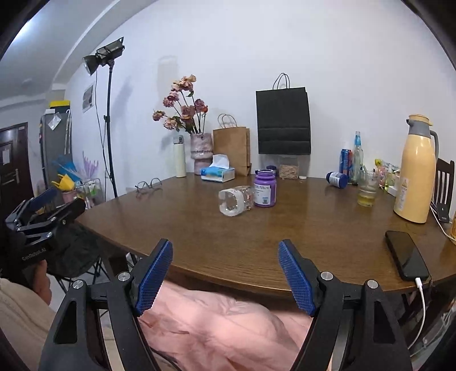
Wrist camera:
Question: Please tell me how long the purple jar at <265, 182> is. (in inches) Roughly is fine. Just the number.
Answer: 4

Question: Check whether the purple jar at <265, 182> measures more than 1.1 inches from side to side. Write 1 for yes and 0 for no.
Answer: 1

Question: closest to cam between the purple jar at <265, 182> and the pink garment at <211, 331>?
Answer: pink garment

